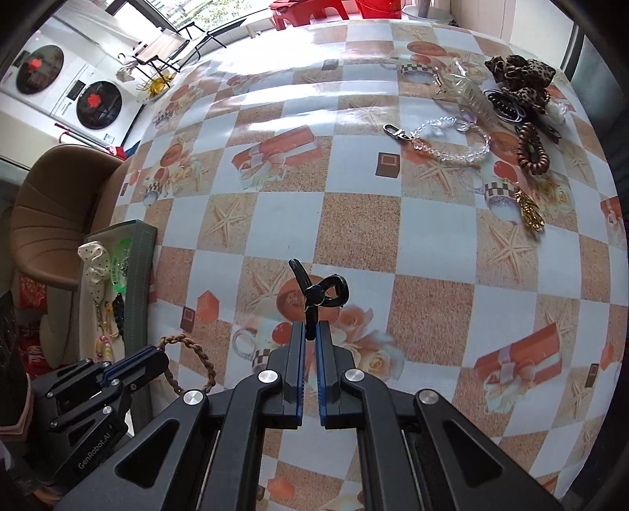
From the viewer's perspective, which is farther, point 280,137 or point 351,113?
point 280,137

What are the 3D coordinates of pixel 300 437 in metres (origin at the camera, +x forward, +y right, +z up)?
(0.176, -0.006, -0.149)

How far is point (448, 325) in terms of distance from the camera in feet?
0.517

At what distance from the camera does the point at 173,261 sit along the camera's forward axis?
0.829 ft

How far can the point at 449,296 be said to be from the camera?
0.161 m

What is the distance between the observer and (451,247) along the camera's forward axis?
165mm

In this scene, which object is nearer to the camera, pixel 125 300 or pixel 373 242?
pixel 373 242

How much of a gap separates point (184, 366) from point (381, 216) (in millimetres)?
248

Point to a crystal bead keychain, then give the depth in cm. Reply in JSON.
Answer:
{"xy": [444, 140], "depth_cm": 17.7}

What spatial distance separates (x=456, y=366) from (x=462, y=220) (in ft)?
0.382

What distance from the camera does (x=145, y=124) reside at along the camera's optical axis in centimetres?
146.2

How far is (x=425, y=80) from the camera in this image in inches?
7.44

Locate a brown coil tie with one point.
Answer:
(531,151)

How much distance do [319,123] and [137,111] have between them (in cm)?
259.9

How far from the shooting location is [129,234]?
26.8 cm

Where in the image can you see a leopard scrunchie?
[519, 77]

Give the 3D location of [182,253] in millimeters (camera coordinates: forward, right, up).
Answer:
(249, -142, 17)

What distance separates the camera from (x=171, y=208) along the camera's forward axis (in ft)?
0.887

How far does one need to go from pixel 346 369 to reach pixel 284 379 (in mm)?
22

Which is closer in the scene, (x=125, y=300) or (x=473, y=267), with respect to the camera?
(x=473, y=267)

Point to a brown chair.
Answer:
(55, 212)
